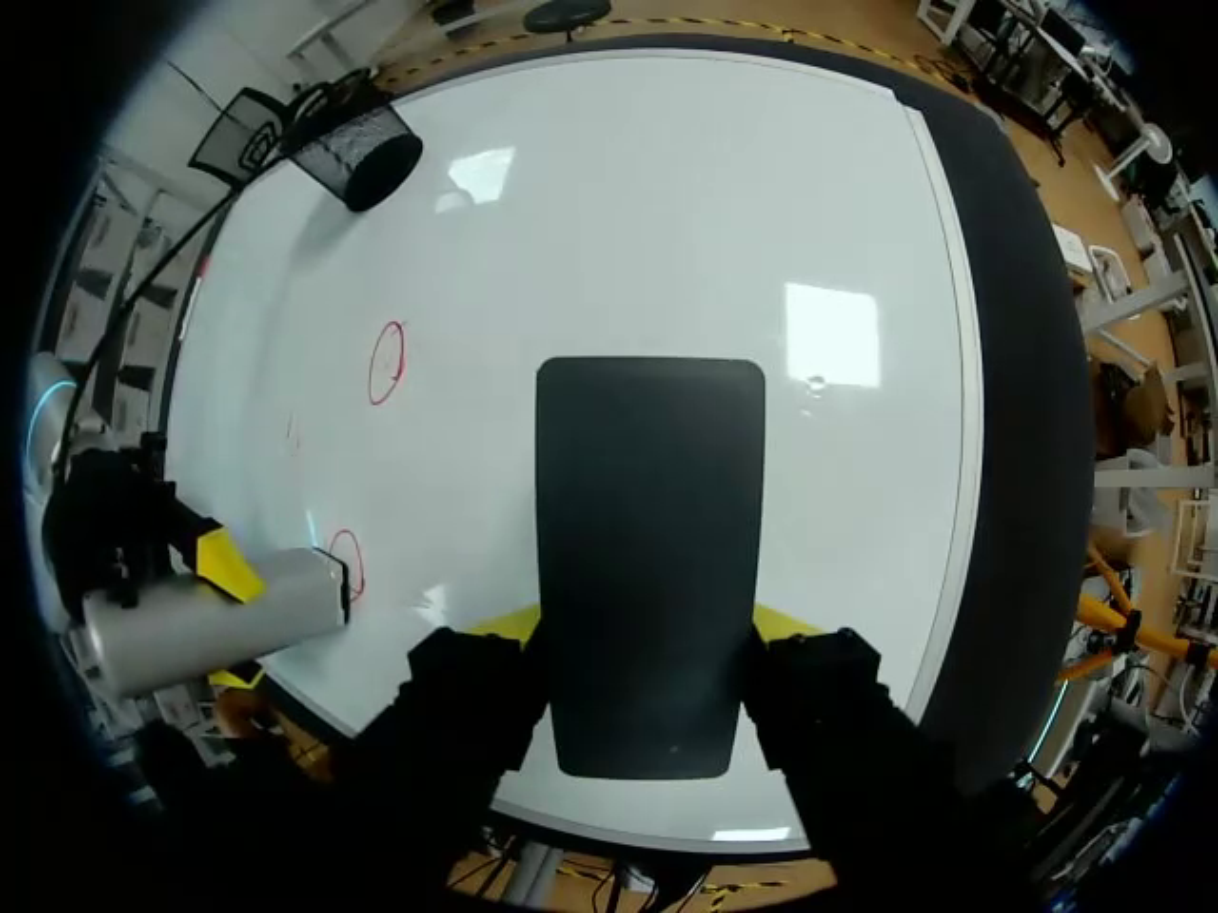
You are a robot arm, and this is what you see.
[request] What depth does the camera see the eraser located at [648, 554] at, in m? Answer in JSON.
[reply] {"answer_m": 0.084}
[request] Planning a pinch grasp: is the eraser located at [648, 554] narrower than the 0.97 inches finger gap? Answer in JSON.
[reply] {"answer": false}
